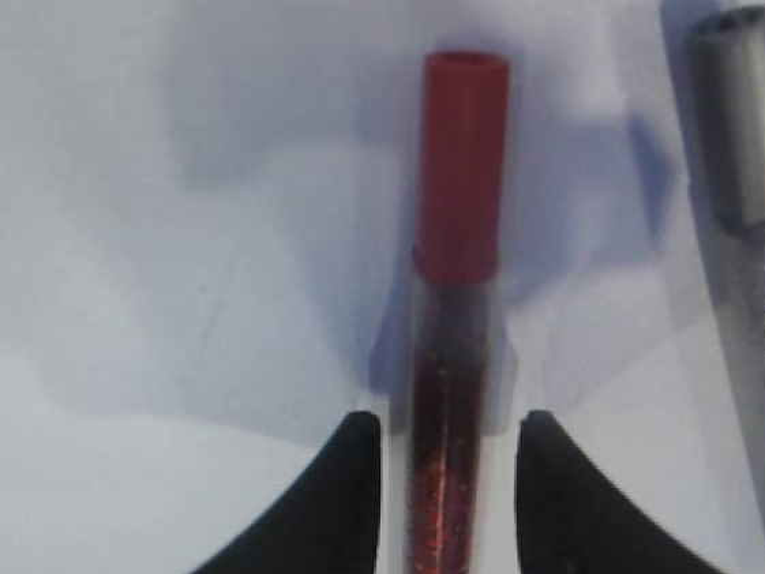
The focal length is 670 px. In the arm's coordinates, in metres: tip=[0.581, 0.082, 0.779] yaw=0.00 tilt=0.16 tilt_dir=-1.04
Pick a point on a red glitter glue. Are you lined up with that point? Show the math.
Red glitter glue: pixel (449, 387)
Going straight down, the gripper lands at: (449, 460)
Gap right in the picture ≈ 0.000 m
Gap up in the picture ≈ 0.015 m
Picture right, in the arm's axes = (cos(yaw), sin(yaw)) = (cos(0.00), sin(0.00)) = (1.000, 0.000)
Picture up, in the arm's axes = (-sin(yaw), cos(yaw)) = (0.000, 1.000)
Move = gap right × picture right + gap up × picture up = 0.000 × (1.000, 0.000) + 0.015 × (0.000, 1.000) = (0.000, 0.015) m
Target = tip + move = (0.581, 0.082) + (0.000, 0.015) = (0.581, 0.097) m
Length of the move = √(0.000² + 0.015²) = 0.015 m
Lined up (within 0.02 m)? 0.015 < 0.02, so yes
